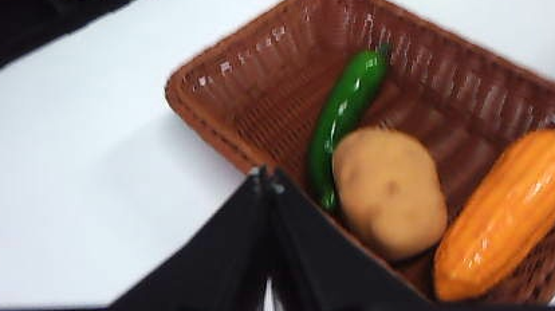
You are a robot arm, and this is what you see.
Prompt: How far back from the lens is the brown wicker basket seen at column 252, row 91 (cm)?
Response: 49.9 centimeters

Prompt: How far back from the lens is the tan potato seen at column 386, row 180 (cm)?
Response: 36.1 centimeters

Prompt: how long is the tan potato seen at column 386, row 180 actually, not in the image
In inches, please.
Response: 3.3 inches

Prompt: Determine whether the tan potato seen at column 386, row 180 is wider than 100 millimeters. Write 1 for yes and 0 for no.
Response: 0

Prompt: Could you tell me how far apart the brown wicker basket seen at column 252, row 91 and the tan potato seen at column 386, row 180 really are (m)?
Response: 0.168 meters

